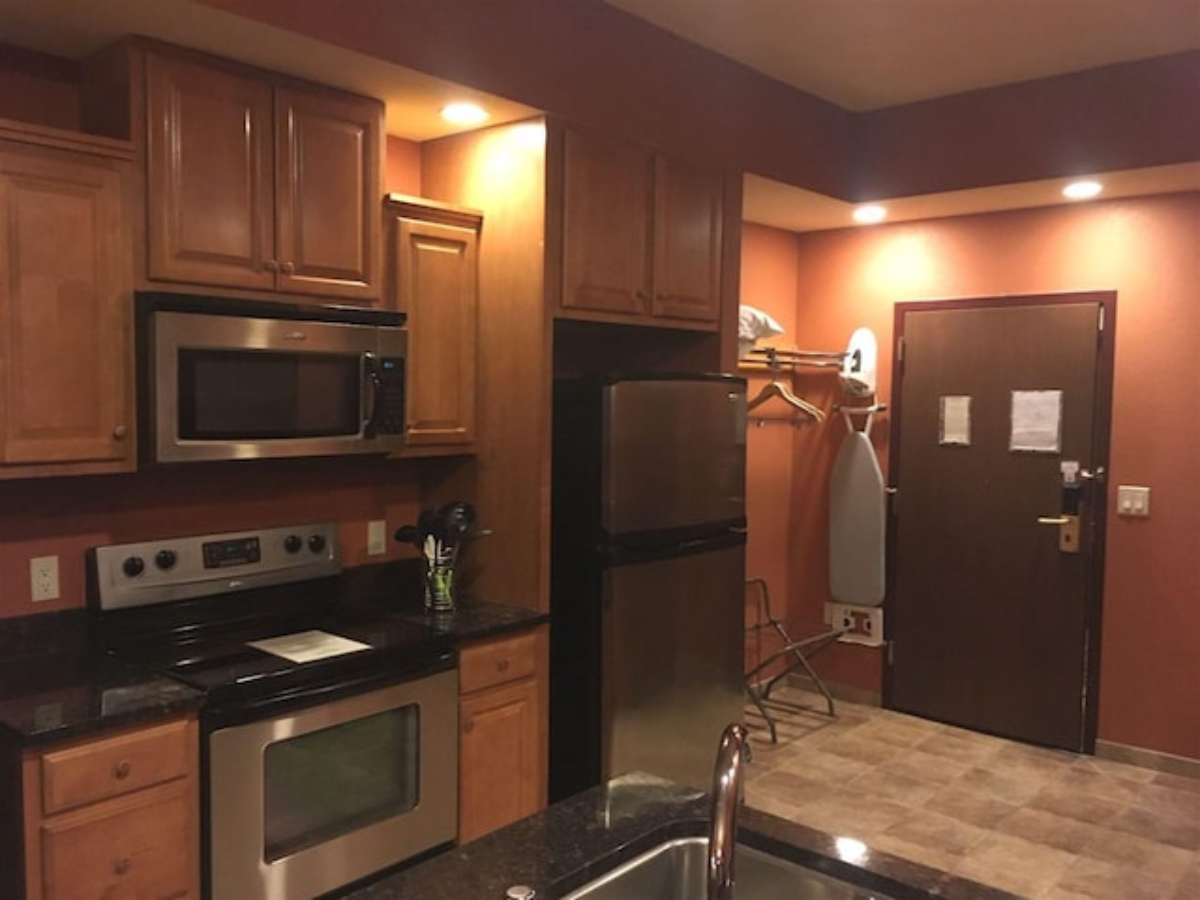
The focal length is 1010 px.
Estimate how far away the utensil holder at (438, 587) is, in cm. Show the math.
Edges: (443, 553), (442, 613)
Physical size ≈ 18.5 cm
Size in pixels = √((443 - 442)² + (613 - 553)²) = 60 px
Depth = focal length × physical size / size in pixels = 1010 × 18.5 / 60 = 311.4 cm
